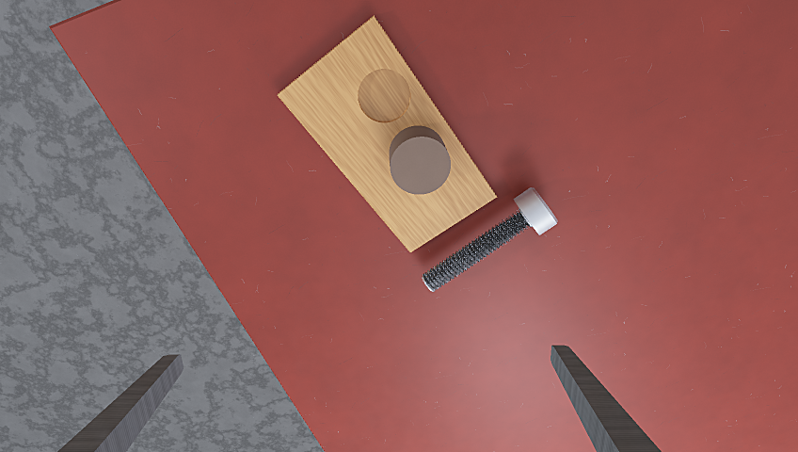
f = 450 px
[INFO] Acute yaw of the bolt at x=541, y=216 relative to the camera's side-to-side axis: 38 degrees
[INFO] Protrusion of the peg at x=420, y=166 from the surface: 0.031 m
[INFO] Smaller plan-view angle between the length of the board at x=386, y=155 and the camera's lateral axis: 54 degrees
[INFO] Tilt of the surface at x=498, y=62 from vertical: 90 degrees
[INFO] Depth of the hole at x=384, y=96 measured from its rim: 0.005 m
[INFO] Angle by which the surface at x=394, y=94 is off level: 0 degrees
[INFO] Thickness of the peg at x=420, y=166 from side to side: 0.046 m
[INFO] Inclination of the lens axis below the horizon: 62 degrees
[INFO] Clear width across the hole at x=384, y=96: 0.041 m
